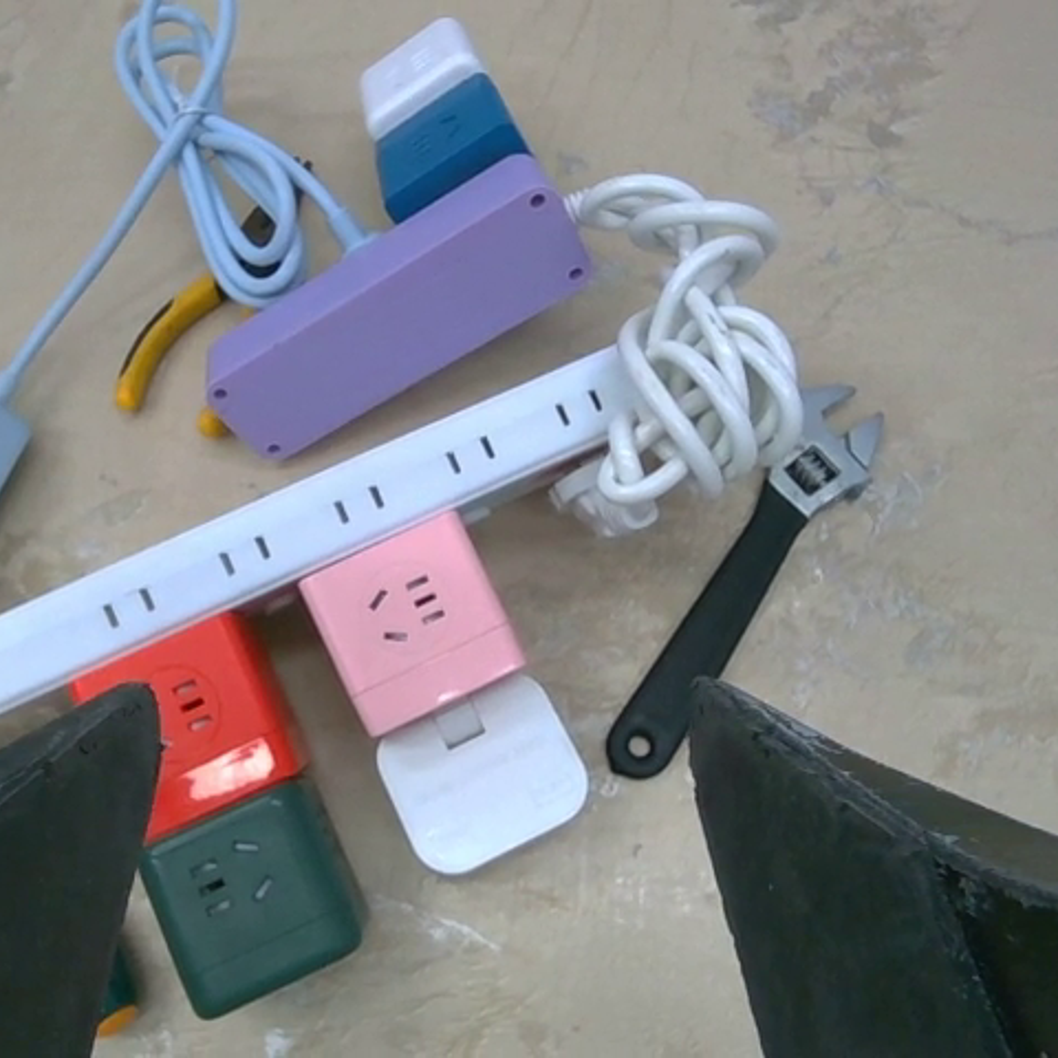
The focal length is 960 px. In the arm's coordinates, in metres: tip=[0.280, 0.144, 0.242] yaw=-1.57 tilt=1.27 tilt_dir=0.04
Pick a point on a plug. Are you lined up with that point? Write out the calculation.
Plug: at (406, 607)
Spot straight below the gripper: (494, 882)
Offset right in the image ≈ -0.023 m
Offset up in the image ≈ 0.080 m
Image right, in the arm's axes = (cos(yaw), sin(yaw)) = (cos(-1.57), sin(-1.57)) = (0.001, -1.000)
Image up, in the arm's axes = (-sin(yaw), cos(yaw)) = (1.000, 0.001)
Move = offset right * image right + offset up * image up = -0.023 * (0.001, -1.000) + 0.080 * (1.000, 0.001) = (0.080, 0.023) m
Target = tip + move = (0.280, 0.144) + (0.080, 0.023) = (0.360, 0.167) m
Distance to move = sqrt(0.080^2 + 0.023^2) = 0.083 m
Lined up (within 0.02 m)? 0.083 >= 0.02, so no
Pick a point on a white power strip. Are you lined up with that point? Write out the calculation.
White power strip: at (459, 463)
Spot straight below the gripper: (494, 882)
Offset right in the image ≈ -0.004 m
Offset up in the image ≈ 0.127 m
Image right, in the arm's axes = (cos(yaw), sin(yaw)) = (cos(-1.57), sin(-1.57)) = (0.001, -1.000)
Image up, in the arm's axes = (-sin(yaw), cos(yaw)) = (1.000, 0.001)
Move = offset right * image right + offset up * image up = -0.004 * (0.001, -1.000) + 0.127 * (1.000, 0.001) = (0.127, 0.004) m
Target = tip + move = (0.280, 0.144) + (0.127, 0.004) = (0.407, 0.148) m
Distance to move = sqrt(0.127^2 + 0.004^2) = 0.127 m
Lined up (within 0.02 m)? 0.127 >= 0.02, so no
